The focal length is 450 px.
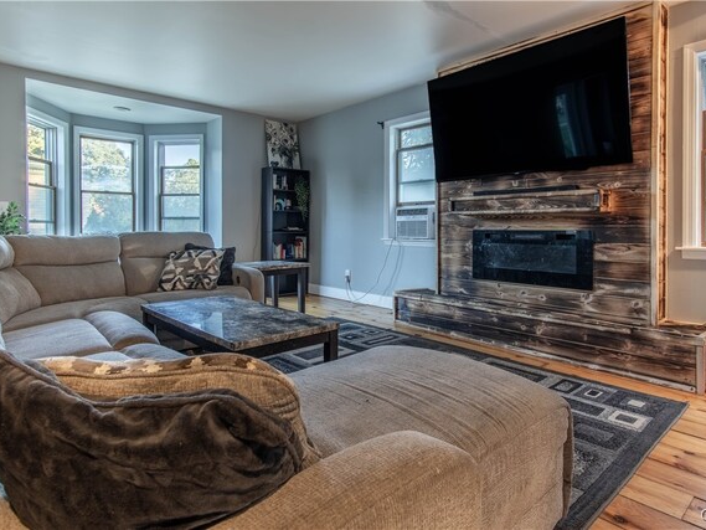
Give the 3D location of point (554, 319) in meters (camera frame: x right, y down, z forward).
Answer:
(1.46, 0.40, 3.26)

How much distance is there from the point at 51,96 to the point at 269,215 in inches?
107

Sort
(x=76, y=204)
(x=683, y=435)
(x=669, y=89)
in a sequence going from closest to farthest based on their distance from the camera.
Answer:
(x=683, y=435)
(x=669, y=89)
(x=76, y=204)

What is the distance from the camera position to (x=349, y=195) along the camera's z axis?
5777mm

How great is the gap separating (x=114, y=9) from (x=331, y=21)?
155 centimetres

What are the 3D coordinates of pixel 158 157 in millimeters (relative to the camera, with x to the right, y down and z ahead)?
(-2693, -1493, 6211)

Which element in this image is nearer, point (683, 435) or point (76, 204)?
point (683, 435)

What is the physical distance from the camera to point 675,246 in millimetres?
3114

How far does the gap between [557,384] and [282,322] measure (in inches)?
67.9

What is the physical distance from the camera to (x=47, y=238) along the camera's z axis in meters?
3.27

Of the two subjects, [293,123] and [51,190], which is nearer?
[51,190]

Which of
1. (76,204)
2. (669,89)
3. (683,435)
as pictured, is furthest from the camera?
(76,204)

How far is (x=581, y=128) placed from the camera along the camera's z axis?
3.26 meters

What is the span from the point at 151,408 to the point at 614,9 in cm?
384

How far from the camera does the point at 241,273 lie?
394cm

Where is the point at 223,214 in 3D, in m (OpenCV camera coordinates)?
(-1.69, -0.67, 5.88)

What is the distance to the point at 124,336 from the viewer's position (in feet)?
7.09

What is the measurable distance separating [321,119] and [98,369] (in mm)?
5841

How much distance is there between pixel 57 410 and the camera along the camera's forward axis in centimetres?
61

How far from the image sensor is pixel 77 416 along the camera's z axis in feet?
1.99

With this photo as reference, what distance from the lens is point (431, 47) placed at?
3.87 metres

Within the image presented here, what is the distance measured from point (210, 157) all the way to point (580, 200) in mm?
4646

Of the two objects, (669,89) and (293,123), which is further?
(293,123)
